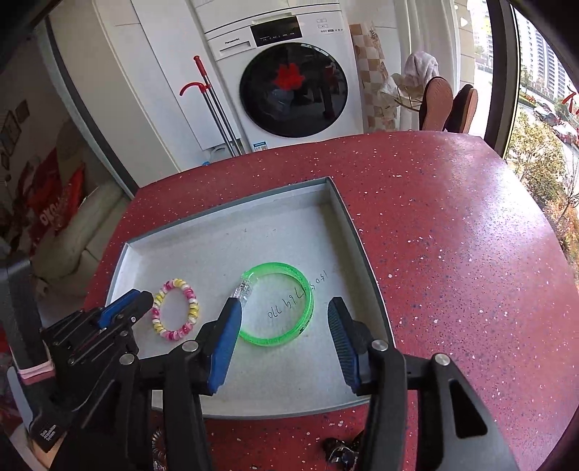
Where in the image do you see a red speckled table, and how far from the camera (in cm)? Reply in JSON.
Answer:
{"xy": [451, 261], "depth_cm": 17.0}

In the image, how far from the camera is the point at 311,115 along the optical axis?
0.927 meters

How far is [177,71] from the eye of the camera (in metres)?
0.708

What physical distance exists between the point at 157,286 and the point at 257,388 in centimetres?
17.5

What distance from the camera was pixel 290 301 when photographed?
0.622 feet

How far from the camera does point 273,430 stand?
129 mm

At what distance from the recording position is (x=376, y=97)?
0.861 metres

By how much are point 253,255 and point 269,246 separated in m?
0.019

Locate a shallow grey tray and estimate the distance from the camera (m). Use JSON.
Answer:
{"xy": [352, 233], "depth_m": 0.182}

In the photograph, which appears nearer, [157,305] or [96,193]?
[157,305]

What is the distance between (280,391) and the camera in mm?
147

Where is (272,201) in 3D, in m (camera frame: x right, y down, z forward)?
(-0.012, -0.051, 0.244)

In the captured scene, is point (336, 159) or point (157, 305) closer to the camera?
point (157, 305)

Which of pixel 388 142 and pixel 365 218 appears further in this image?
pixel 388 142

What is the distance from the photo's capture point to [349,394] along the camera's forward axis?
0.133 m

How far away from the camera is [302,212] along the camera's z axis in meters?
0.249

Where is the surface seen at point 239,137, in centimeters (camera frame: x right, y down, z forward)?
(-22.6, -56.2, 103.2)

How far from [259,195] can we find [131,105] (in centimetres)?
80.3

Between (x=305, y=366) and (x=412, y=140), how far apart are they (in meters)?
0.360
